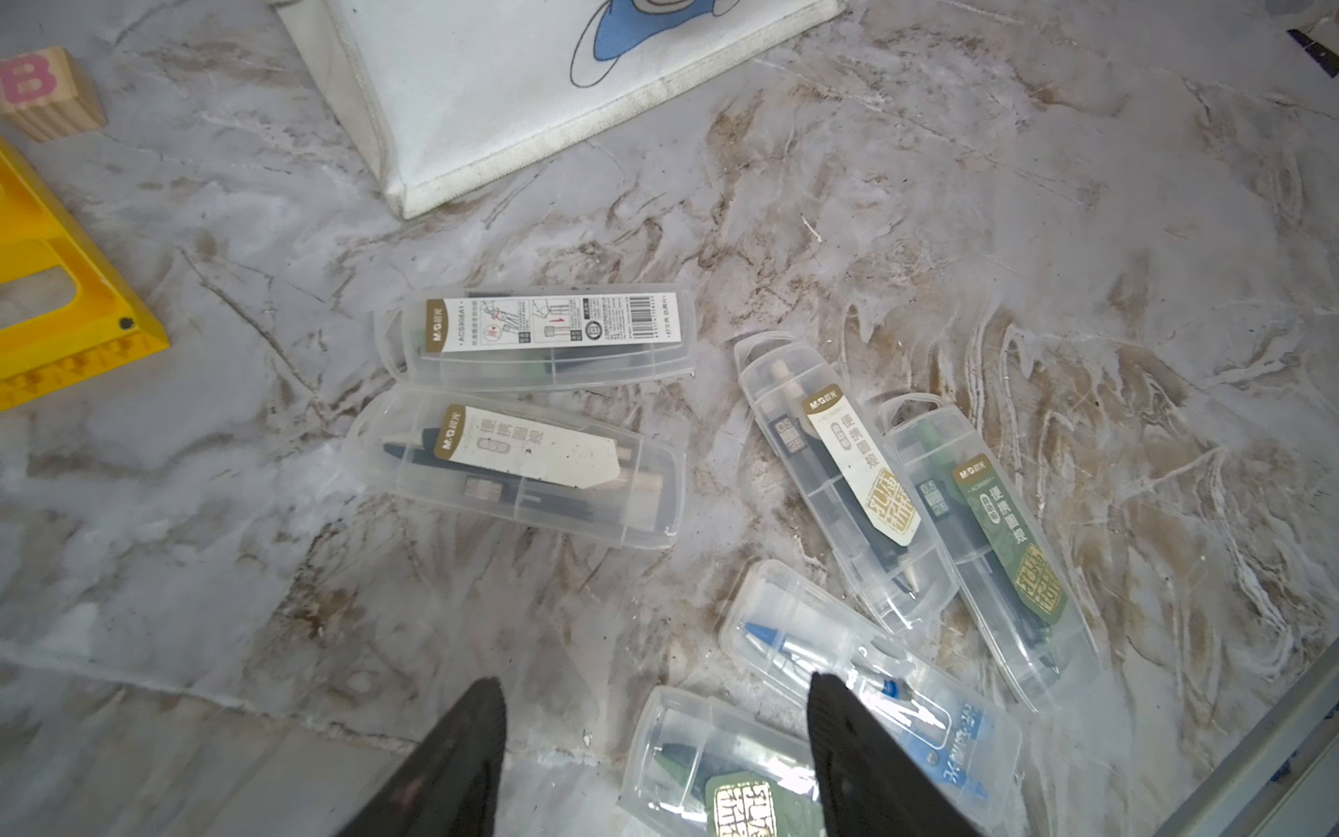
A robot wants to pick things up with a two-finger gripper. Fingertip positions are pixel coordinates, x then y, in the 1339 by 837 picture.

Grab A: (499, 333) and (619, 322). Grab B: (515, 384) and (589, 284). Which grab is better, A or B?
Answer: B

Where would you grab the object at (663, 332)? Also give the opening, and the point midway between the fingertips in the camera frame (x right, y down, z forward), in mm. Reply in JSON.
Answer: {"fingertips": [[558, 276], [559, 384]], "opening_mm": 53, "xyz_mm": [-49, -46, 223]}

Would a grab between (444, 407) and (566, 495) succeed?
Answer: No

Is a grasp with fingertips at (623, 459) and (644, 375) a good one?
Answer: No

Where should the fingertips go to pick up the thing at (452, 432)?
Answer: [[522, 511], [546, 405]]

